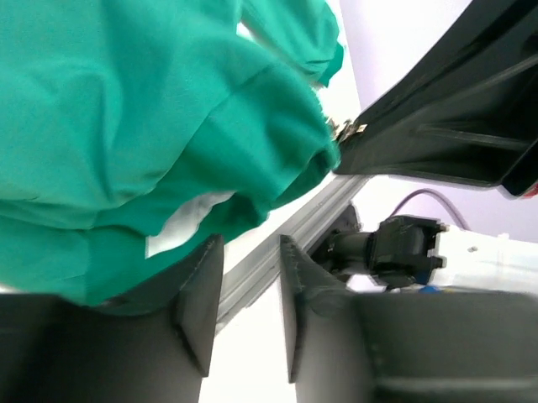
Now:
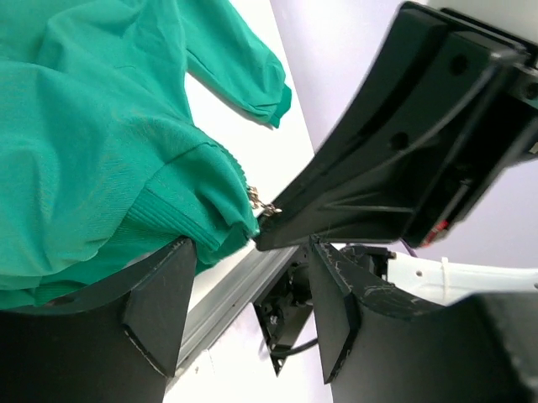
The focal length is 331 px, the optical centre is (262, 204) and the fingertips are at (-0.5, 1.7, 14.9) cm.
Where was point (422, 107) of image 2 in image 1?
out of view
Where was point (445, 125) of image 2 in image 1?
out of view
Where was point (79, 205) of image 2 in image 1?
[139, 133]
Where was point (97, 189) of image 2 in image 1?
[159, 116]
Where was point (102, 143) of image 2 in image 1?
[165, 67]
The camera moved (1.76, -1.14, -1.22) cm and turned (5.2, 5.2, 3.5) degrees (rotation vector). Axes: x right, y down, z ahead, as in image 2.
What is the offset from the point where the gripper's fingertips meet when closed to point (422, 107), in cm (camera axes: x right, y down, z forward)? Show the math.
In image 1: out of view, so can't triangulate
Depth by eye ≈ 13.1 cm
Right of the camera = (x - centre x) · depth / focal length = (422 - 262) · 13.1 / 331 = 6.3 cm
Down from the camera = (y - centre y) · depth / focal length = (107 - 204) · 13.1 / 331 = -3.8 cm
From the fingertips = (right, down, depth) - fingertips = (6.3, -3.8, 13.1) - (-0.5, 1.7, 14.9) = (6.8, -5.5, -1.8) cm
Between the fingers? no
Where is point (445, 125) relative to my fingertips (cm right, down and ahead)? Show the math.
In image 1: out of view, so can't triangulate
Depth by eye ≈ 13.7 cm
Right of the camera = (x - centre x) · depth / focal length = (445 - 262) · 13.7 / 331 = 7.6 cm
Down from the camera = (y - centre y) · depth / focal length = (125 - 204) · 13.7 / 331 = -3.3 cm
From the fingertips = (right, down, depth) - fingertips = (7.6, -3.3, 13.7) - (-0.5, 1.7, 14.9) = (8.1, -5.0, -1.2) cm
Between the fingers? no
